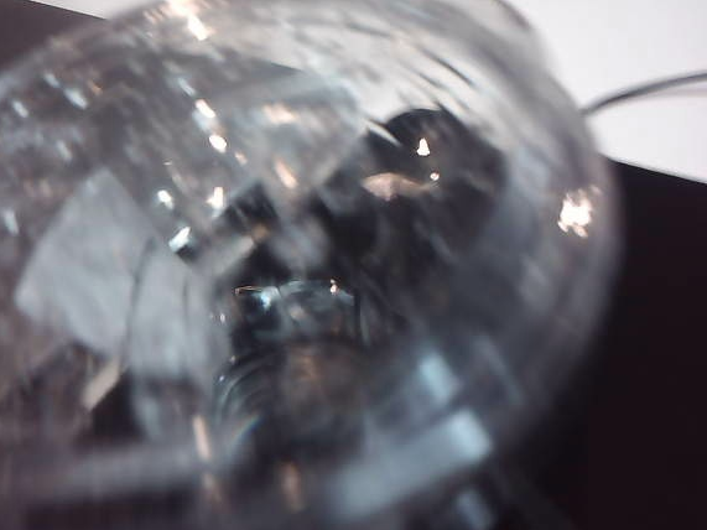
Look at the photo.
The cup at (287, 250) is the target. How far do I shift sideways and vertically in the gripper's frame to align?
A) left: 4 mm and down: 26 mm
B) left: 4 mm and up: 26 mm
A) left: 4 mm and down: 26 mm

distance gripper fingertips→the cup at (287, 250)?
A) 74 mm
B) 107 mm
B) 107 mm

